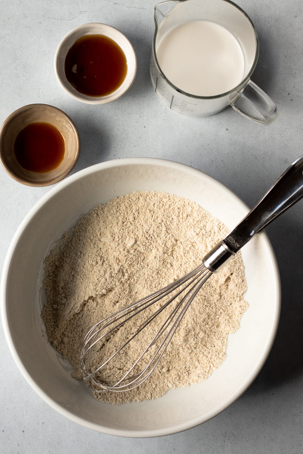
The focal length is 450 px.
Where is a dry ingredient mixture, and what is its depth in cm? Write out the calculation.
Position in the image: (131, 275)
Opposite edges: (71, 231), (224, 353)
Apparent size = sqrt((224 - 71)**2 + (353 - 231)**2) = 196 px
Actual size ~ 17.9 cm
Depth = focal length * actual size / apparent size = 450 * 17.9 / 196 = 41.1 cm
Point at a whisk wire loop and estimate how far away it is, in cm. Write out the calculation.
Position in the image: (132, 312)
Opposite edges: (88, 381), (207, 268)
Apparent size = sqrt((207 - 88)**2 + (381 - 268)**2) = 164 px
Actual size ~ 14.8 cm
Depth = focal length * actual size / apparent size = 450 * 14.8 / 164 = 40.6 cm
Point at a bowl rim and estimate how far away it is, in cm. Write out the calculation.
Position in the image: (80, 95)
Opposite edges: (85, 24), (101, 104)
Apparent size = sqrt((101 - 85)**2 + (104 - 24)**2) = 82 px
Actual size ~ 7.6 cm
Depth = focal length * actual size / apparent size = 450 * 7.6 / 82 = 41.7 cm
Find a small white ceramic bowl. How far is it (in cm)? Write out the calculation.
Position in the image: (95, 31)
Opposite edges: (56, 50), (135, 72)
Apparent size = sqrt((135 - 56)**2 + (72 - 50)**2) = 82 px
Actual size ~ 7.8 cm
Depth = focal length * actual size / apparent size = 450 * 7.8 / 82 = 42.8 cm
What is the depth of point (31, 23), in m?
0.443
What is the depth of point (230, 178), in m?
0.439
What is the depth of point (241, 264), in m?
0.409
